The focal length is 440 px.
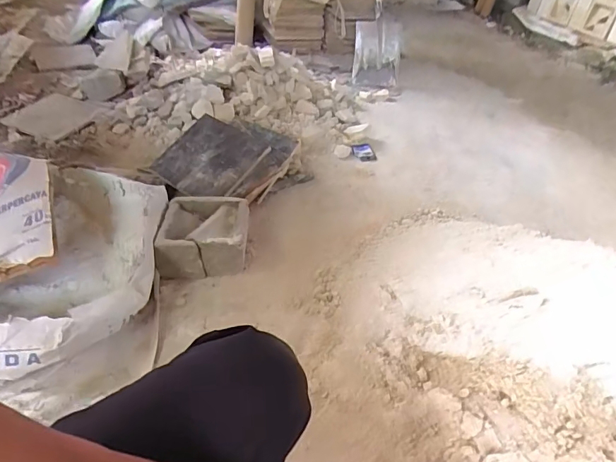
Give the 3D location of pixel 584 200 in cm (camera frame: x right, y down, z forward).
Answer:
(89.4, -9.7, 142.2)

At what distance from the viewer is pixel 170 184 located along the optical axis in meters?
1.13

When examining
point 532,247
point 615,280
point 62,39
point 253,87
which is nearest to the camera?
point 615,280

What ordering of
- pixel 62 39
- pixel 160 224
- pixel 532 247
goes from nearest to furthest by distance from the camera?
1. pixel 532 247
2. pixel 160 224
3. pixel 62 39

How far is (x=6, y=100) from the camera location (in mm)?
1396

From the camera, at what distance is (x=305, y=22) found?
2076 millimetres

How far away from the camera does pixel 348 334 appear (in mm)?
892

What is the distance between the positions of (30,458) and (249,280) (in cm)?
76.1

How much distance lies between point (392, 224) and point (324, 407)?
564mm

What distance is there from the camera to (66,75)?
5.103 feet

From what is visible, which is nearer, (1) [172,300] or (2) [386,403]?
(2) [386,403]

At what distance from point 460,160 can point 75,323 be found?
1.26m

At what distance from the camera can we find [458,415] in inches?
29.90

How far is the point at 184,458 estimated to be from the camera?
374mm

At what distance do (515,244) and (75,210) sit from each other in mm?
967

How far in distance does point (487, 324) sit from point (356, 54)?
62.82 inches

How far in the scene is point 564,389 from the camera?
784 millimetres

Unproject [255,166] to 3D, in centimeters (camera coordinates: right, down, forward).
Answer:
(-13.5, -16.6, 113.2)

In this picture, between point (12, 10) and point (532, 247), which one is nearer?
point (532, 247)

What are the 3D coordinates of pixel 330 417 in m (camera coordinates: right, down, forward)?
(0.041, 0.331, 0.779)

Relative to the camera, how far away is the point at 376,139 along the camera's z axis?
5.240ft

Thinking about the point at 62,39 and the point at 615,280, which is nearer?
the point at 615,280

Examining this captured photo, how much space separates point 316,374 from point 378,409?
129 millimetres
